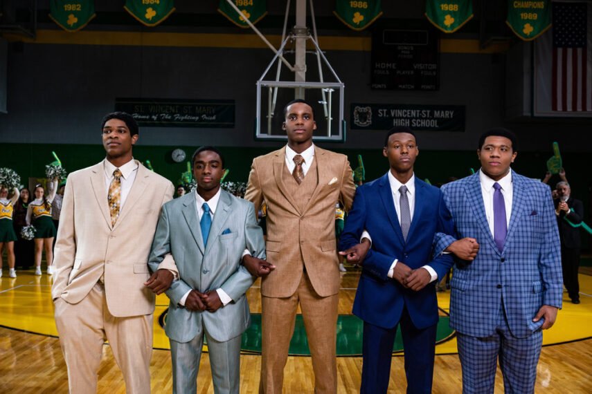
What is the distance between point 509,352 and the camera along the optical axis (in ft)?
7.46

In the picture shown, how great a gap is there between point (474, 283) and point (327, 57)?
33.6 feet

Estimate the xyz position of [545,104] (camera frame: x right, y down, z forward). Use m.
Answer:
(5.48, -2.03, 10.80)

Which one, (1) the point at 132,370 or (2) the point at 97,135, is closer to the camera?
(1) the point at 132,370

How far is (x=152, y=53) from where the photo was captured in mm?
11867

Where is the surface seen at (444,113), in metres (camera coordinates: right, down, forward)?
(3.60, -2.05, 11.95)

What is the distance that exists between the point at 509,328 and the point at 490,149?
0.84 metres

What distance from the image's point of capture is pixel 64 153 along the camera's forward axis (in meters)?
11.8

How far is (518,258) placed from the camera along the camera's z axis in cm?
227

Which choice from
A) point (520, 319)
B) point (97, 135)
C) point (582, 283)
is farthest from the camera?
point (97, 135)

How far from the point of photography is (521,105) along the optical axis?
1095 cm

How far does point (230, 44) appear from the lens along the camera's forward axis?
11.9 meters

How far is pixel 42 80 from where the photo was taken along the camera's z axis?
11828 millimetres

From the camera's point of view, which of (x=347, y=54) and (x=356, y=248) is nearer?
(x=356, y=248)

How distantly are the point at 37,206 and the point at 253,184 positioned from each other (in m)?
7.27

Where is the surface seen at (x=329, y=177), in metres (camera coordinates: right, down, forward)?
(0.17, -0.10, 2.55)

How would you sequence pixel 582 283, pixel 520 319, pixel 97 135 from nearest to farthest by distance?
pixel 520 319 → pixel 582 283 → pixel 97 135

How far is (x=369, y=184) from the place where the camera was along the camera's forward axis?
258 centimetres

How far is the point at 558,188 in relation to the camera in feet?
22.1

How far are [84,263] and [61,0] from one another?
972cm

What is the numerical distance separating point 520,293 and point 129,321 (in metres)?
1.83

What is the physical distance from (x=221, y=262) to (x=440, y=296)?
5326mm
